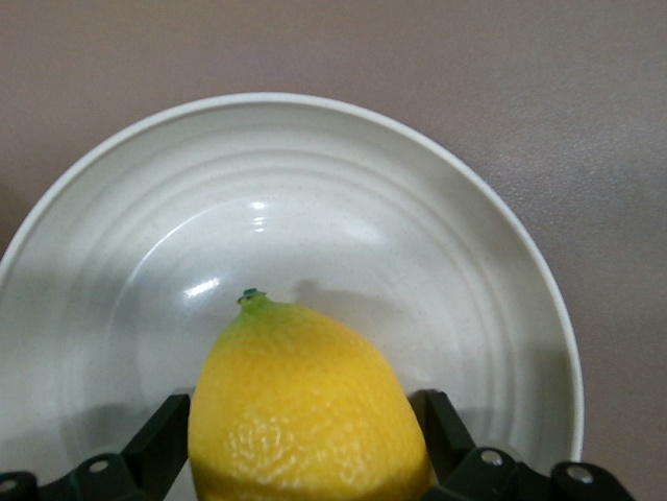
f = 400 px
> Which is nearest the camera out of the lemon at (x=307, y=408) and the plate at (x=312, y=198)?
the lemon
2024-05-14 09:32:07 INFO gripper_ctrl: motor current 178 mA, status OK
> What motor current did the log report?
178 mA
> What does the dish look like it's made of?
It seems to be made of a glossy ceramic or hard plastic.
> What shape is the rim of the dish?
Round, like a circle
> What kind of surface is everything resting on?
A plain brownish-grey surface
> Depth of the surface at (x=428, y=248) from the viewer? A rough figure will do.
About 13 centimetres from the camera.
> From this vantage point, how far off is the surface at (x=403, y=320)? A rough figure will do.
It's 14 centimetres away.
